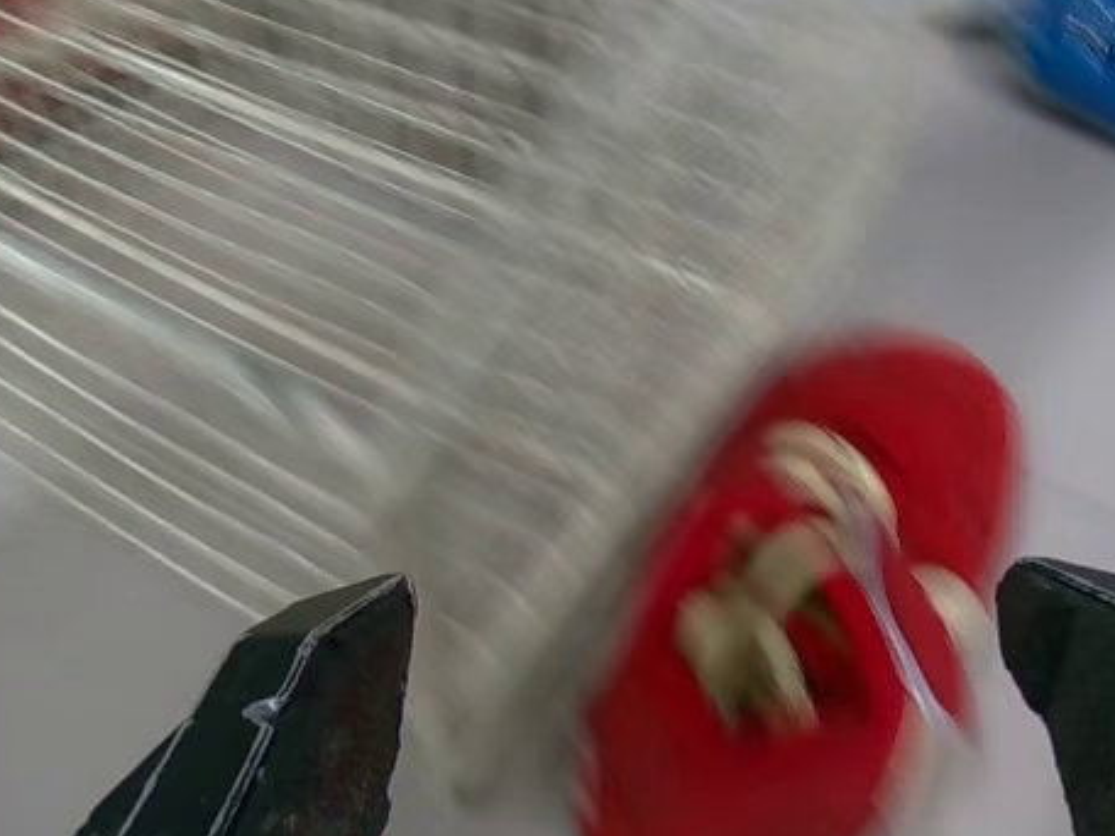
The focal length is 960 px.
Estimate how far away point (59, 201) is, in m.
0.308
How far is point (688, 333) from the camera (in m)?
0.281
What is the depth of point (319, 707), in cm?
7.6
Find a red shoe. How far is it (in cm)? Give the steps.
Pixel: (822, 568)
Endpoints: (647, 576), (967, 698)
Apparent size = √((967 − 647)² + (698 − 576)²) = 342 px
Real size ≈ 6.3 cm
Depth = focal length × real size / apparent size = 960 × 6.3 / 342 = 17.7 cm
